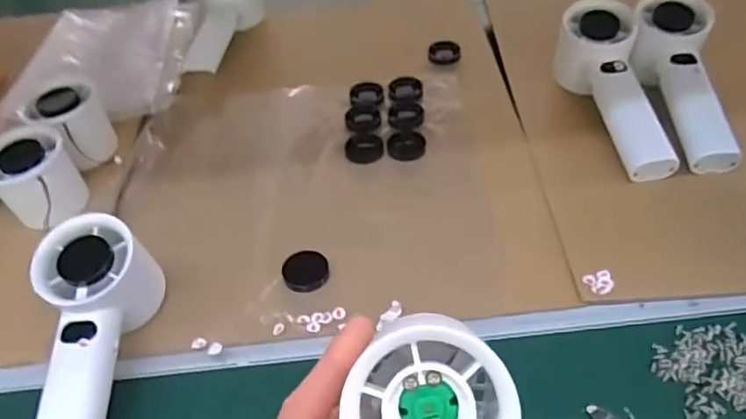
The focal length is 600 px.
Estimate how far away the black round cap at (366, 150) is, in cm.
47.2
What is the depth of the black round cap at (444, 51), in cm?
55.2
